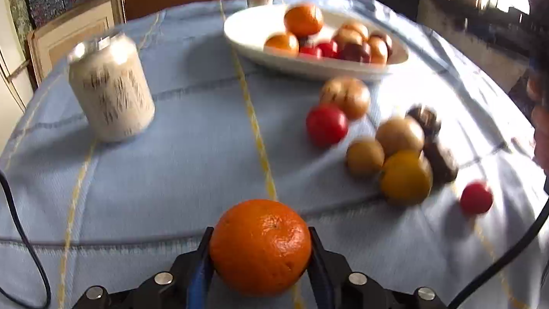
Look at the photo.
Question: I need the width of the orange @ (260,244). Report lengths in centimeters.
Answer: 4.1cm

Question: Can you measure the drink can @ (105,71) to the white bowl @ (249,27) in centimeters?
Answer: 24.2cm

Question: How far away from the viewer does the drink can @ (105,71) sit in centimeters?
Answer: 13.5cm

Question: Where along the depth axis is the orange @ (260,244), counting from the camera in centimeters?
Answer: 8.5cm

